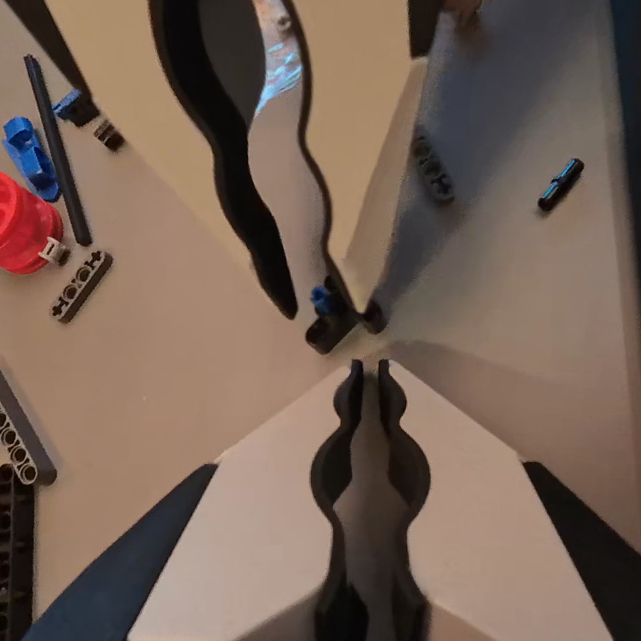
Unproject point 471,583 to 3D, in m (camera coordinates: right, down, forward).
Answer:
(0.022, 0.038, 0.063)

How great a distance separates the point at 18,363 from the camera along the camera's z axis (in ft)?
0.657

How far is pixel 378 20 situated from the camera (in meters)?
0.093

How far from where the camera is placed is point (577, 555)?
0.066 meters

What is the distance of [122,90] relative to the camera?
0.114 metres

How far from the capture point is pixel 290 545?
73mm

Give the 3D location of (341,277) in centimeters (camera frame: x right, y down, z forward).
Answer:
(0.7, -0.9, 12.7)

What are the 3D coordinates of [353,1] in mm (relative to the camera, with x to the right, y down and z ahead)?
(7, -50, 93)

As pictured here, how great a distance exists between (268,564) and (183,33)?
0.101 m

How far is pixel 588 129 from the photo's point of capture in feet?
0.527

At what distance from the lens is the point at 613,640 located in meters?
0.053

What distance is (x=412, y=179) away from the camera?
175 mm

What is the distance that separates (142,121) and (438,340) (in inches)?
3.63

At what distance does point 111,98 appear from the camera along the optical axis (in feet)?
0.380
